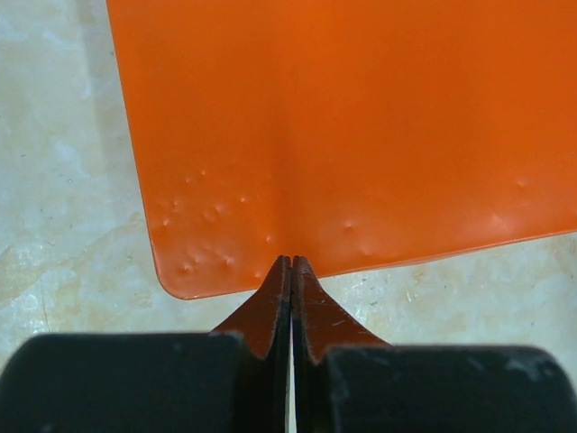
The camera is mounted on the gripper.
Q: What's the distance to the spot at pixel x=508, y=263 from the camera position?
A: 28.9 cm
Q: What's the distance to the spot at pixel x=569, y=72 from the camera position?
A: 20.7 cm
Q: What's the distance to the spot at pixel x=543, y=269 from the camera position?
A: 29.5 cm
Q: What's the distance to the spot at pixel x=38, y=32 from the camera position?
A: 22.6 cm
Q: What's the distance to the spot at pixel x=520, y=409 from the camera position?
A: 2.9 cm
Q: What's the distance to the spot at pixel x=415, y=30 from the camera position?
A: 20.3 cm
